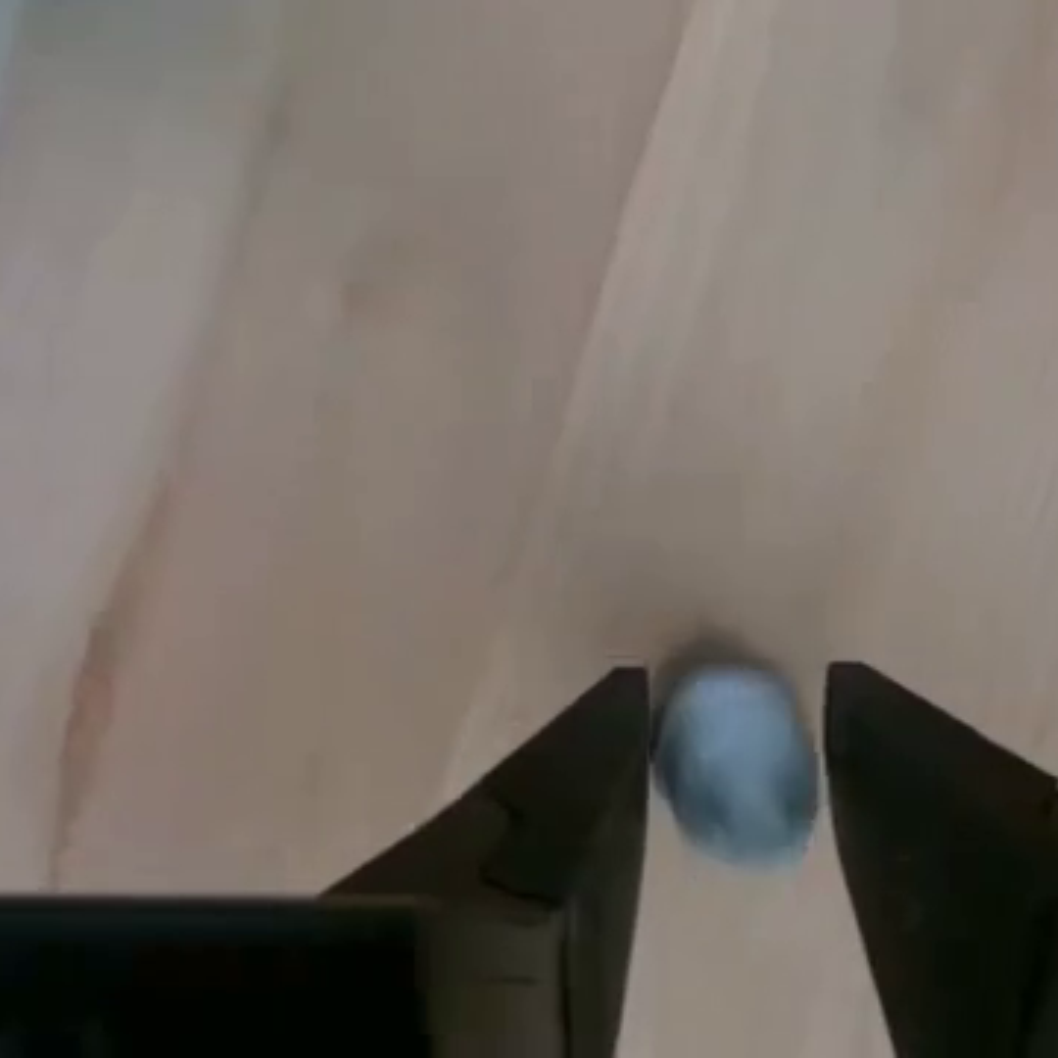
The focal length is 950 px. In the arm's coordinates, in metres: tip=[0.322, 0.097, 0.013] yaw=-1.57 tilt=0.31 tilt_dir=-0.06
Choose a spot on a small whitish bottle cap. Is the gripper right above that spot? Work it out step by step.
Small whitish bottle cap: at (733, 756)
Where the gripper would land: (742, 697)
Gap right in the picture: about -0.002 m
Gap up in the picture: about -0.006 m
Picture right, in the arm's axes = (cos(yaw), sin(yaw)) = (cos(-1.57), sin(-1.57)) = (0.001, -1.000)
Picture up, in the arm's axes = (-sin(yaw), cos(yaw)) = (1.000, 0.001)
Move = gap right * picture right + gap up * picture up = -0.002 * (0.001, -1.000) + (-0.006) * (1.000, 0.001) = (-0.006, 0.002) m
New position = tip + move = (0.322, 0.097) + (-0.006, 0.002) = (0.316, 0.099) m
Distance to move = sqrt((-0.006)^2 + 0.002^2) = 0.006 m
Lined up (within 0.02 m)? 0.006 < 0.02, so yes
